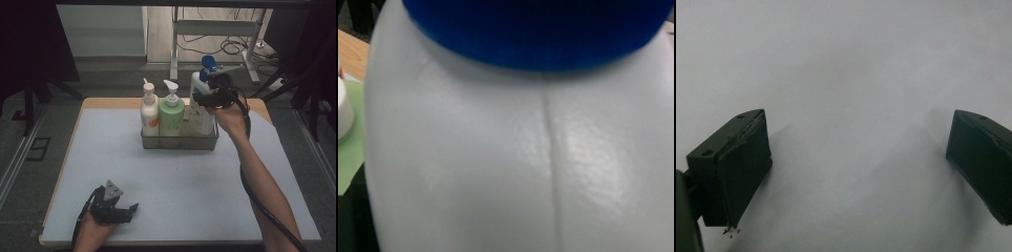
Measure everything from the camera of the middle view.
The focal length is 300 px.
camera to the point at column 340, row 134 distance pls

roughly 0.132 m

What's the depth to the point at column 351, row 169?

roughly 0.131 m

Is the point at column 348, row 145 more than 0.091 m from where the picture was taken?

yes

